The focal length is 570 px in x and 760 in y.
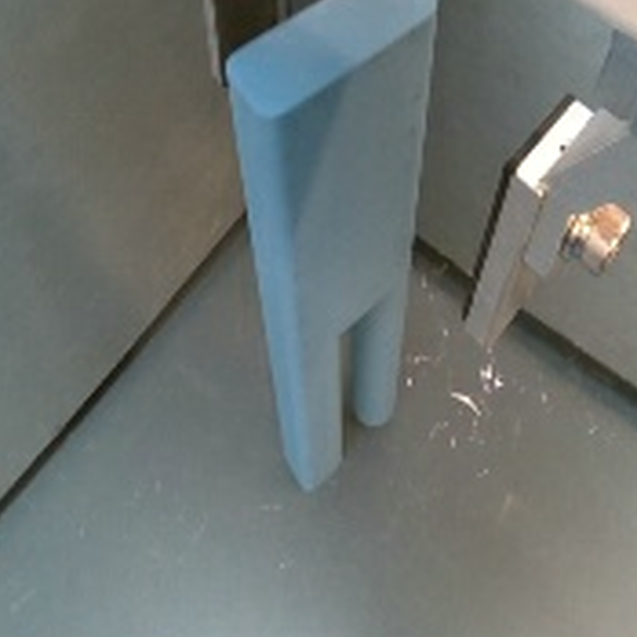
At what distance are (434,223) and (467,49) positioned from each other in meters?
0.064

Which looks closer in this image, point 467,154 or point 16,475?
point 16,475

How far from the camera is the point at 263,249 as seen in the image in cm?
14.6

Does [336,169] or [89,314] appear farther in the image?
[89,314]

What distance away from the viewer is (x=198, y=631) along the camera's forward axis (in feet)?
0.714

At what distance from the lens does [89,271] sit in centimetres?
25.3

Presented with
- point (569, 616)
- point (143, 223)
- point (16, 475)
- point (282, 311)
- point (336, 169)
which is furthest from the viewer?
point (143, 223)

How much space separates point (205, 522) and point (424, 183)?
15.5 cm

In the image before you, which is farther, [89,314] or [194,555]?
[89,314]

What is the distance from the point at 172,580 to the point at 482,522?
0.124m

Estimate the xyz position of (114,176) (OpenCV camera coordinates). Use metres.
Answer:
(-0.093, -0.049, 0.259)

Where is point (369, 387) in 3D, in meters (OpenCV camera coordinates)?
(0.020, 0.020, 0.229)

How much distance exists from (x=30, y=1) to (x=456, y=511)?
0.786 feet

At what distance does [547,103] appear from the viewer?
0.822 feet

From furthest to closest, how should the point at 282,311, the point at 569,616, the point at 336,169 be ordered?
the point at 569,616
the point at 282,311
the point at 336,169

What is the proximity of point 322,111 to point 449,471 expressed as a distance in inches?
6.05

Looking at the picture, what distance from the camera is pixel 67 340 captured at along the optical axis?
24.8 centimetres

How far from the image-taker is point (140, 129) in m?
0.265

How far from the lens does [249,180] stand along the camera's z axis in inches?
5.26

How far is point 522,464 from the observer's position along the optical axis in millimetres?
240

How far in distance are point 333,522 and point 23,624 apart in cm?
12.2

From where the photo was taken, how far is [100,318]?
0.256m

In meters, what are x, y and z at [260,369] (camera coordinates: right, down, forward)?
(-0.027, 0.017, 0.265)
